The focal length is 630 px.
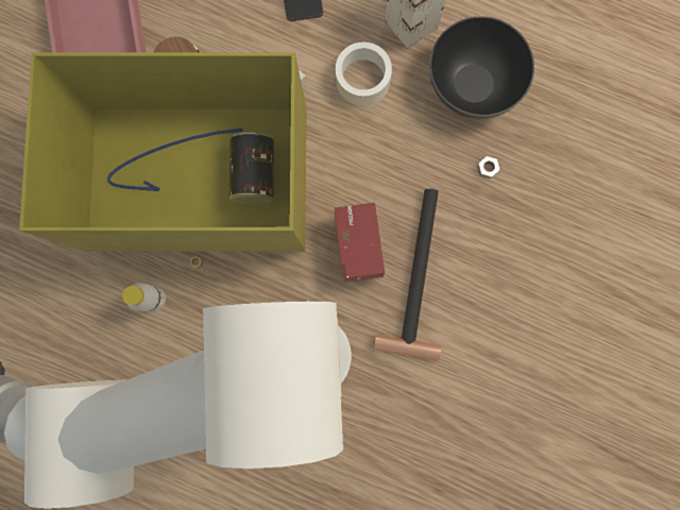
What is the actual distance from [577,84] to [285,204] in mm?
567

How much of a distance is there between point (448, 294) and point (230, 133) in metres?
0.478

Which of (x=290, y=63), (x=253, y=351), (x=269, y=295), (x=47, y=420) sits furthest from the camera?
(x=269, y=295)

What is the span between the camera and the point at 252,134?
1047 millimetres

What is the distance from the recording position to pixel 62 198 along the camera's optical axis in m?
1.006

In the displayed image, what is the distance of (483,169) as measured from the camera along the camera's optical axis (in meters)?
1.092

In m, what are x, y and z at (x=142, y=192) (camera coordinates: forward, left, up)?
(1.115, 0.345, 0.109)

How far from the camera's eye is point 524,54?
42.24 inches

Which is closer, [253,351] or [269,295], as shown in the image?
[253,351]

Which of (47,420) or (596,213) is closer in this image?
(47,420)

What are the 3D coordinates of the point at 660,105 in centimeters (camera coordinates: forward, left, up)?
(111.6, -57.4, 26.7)

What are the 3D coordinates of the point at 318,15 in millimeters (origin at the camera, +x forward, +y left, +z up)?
(1144, 39, 434)

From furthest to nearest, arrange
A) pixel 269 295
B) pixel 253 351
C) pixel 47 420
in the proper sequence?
pixel 269 295 → pixel 47 420 → pixel 253 351

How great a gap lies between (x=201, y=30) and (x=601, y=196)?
0.776 m

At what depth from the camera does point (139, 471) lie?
1058 millimetres

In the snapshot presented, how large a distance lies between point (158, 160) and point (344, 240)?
371 mm

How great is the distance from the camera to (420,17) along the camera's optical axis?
3.427 ft

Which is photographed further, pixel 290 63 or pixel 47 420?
pixel 290 63

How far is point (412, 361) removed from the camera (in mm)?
1070

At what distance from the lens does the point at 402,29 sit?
1100 mm

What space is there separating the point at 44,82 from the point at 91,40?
0.242 meters

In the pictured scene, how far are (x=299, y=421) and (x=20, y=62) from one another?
39.71 inches

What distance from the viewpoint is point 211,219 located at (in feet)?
3.628
